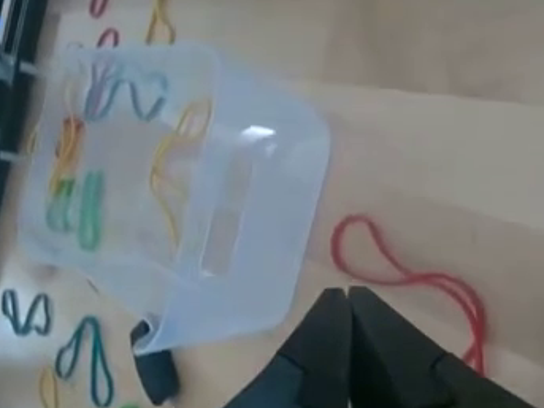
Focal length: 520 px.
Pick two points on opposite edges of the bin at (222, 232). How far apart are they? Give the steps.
Actual size ≈ 19.8 cm
Opposite edges: (136, 313), (207, 49)
Apparent size = √((207 - 136)² + (313 - 49)²) = 273 px
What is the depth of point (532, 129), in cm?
19.8
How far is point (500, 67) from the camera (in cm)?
21.0
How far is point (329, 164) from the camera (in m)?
0.27
